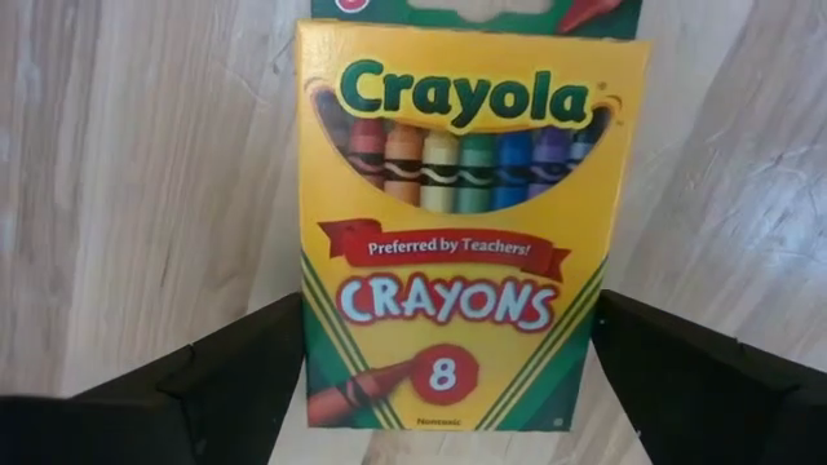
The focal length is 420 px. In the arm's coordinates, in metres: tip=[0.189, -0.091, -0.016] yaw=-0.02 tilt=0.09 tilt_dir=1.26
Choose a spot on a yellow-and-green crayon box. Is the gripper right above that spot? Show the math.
Yellow-and-green crayon box: at (459, 246)
Going straight down, the gripper lands at: (455, 309)
Offset right in the picture ≈ 0.000 m
Offset up in the picture ≈ 0.021 m
Picture right, in the arm's axes = (cos(yaw), sin(yaw)) = (cos(-0.02), sin(-0.02)) = (1.000, -0.020)
Picture up, in the arm's axes = (-sin(yaw), cos(yaw)) = (0.020, 1.000)
Move = offset right * picture right + offset up * picture up = 0.000 * (1.000, -0.020) + 0.021 * (0.020, 1.000) = (0.000, 0.021) m
Goal = tip + move = (0.189, -0.091) + (0.000, 0.021) = (0.189, -0.070) m
Length of the move = sqrt(0.000^2 + 0.021^2) = 0.021 m
Lined up (within 0.02 m)? 0.021 >= 0.02, so no
